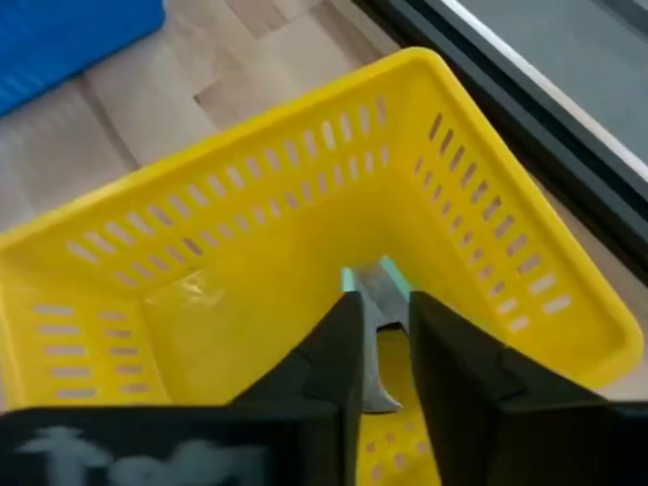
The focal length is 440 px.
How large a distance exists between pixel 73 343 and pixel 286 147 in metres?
0.092

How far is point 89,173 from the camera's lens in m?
0.206

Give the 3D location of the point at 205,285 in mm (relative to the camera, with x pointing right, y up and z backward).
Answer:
(-47, -17, -178)

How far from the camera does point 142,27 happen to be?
22.3 cm

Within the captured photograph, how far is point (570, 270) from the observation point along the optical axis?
0.378 ft

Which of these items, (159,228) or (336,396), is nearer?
(336,396)

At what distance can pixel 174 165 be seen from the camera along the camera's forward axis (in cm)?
13.7

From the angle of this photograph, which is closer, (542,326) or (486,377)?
(486,377)

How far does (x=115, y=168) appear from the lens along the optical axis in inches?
8.09

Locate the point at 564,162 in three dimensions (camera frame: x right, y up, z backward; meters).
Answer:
(0.094, 0.031, -0.166)

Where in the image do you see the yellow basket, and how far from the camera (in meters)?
(490, 231), 0.144 meters

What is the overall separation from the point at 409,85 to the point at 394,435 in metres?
0.122

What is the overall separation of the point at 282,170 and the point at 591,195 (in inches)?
4.66

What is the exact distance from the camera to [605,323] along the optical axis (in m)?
0.109

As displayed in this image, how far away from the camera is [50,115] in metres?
0.220

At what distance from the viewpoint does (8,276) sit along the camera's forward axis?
0.133 meters

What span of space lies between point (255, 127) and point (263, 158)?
14 millimetres

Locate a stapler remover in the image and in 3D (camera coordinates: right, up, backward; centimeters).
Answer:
(380, 292), at (1.9, -1.7, -14.8)

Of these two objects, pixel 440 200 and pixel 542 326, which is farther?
pixel 440 200
